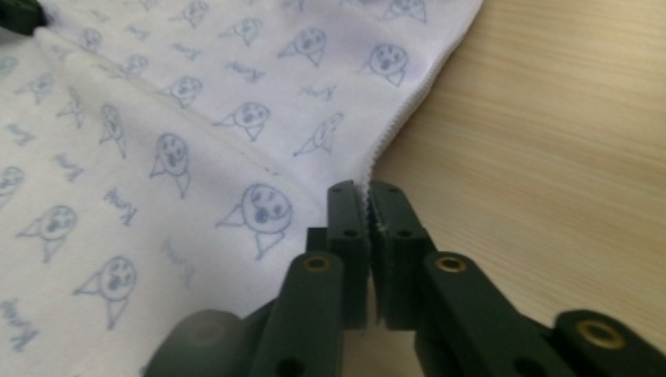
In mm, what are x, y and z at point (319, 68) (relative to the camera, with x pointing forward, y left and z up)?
(195, 7, 68)

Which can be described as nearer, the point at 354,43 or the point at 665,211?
the point at 665,211

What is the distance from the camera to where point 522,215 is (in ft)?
0.45

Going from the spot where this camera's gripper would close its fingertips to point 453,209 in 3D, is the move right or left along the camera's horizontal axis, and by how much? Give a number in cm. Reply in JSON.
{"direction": "right", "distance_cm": 4.2}

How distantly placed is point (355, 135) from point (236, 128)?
0.07 metres

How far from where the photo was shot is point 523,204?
140mm

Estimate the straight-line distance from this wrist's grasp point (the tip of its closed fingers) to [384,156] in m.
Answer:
0.06

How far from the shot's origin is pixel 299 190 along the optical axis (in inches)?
6.32

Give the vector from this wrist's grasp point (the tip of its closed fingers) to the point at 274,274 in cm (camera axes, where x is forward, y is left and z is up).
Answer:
(2.1, 3.2, -2.7)

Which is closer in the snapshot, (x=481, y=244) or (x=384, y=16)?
(x=481, y=244)

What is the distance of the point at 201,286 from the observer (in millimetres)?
149

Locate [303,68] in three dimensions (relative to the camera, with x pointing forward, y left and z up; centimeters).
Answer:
(19.9, 1.7, 7.0)

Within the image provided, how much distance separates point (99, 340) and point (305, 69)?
0.17 meters

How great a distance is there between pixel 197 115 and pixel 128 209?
6.6 centimetres

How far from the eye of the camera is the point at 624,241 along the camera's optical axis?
4.96 inches

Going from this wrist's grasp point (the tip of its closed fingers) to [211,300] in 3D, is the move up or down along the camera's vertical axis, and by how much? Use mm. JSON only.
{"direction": "down", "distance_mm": 40}

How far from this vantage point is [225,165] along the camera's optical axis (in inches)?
6.81

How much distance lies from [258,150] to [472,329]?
0.478 feet

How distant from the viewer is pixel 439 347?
6.8 centimetres

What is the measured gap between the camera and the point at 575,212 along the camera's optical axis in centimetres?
13.4

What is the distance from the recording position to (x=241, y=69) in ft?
0.70

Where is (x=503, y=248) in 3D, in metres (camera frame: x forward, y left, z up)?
(0.133, -0.067, -0.024)

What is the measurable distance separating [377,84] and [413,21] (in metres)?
0.04
